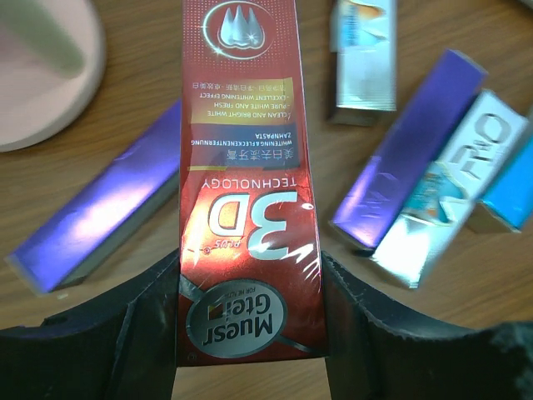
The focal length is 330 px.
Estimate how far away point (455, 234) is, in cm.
31.1
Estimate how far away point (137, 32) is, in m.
0.306
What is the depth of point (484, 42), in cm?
33.4
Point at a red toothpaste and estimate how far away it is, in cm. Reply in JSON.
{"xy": [251, 307], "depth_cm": 11.4}
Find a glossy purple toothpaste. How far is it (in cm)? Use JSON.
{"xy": [419, 133], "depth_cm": 26.7}
